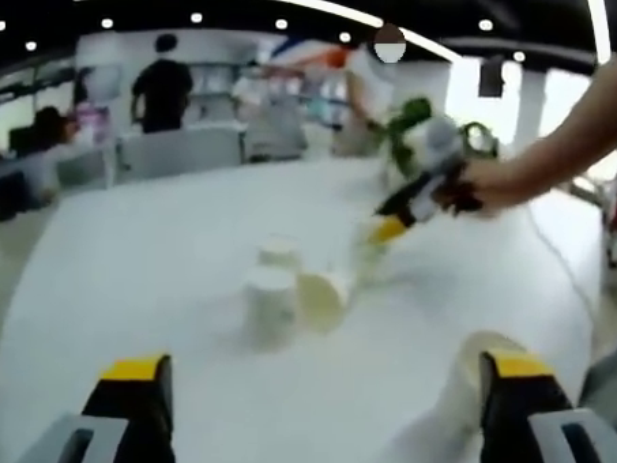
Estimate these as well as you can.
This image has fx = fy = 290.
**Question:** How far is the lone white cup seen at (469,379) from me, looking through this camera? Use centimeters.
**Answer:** About 16.6 cm.

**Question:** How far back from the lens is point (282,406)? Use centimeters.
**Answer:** About 23.9 cm.

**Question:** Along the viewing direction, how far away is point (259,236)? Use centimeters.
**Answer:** About 57.1 cm.

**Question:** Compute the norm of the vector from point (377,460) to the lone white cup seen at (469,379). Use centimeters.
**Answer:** About 10.7 cm.

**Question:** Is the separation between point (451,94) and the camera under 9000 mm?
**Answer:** Yes.

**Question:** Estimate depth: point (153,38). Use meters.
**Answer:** About 3.511 m.

